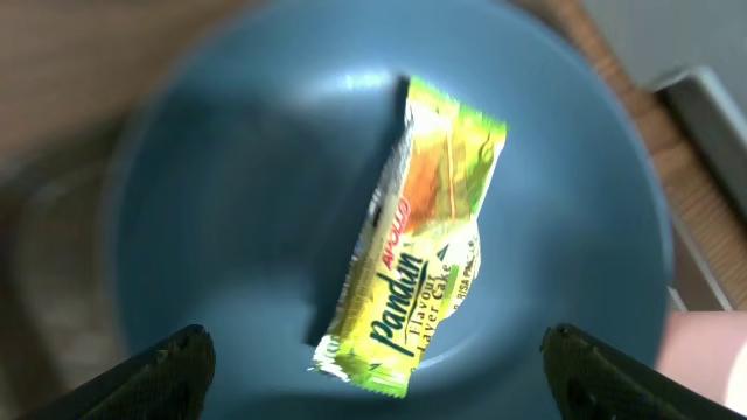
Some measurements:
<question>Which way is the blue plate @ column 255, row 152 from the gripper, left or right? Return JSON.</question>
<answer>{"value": "left"}</answer>
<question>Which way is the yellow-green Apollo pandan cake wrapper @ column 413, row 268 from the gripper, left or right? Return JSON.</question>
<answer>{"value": "right"}</answer>
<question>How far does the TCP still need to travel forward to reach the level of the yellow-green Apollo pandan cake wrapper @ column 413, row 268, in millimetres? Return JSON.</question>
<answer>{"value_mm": 61}</answer>
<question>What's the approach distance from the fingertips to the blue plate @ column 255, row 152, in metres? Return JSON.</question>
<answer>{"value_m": 0.087}</answer>
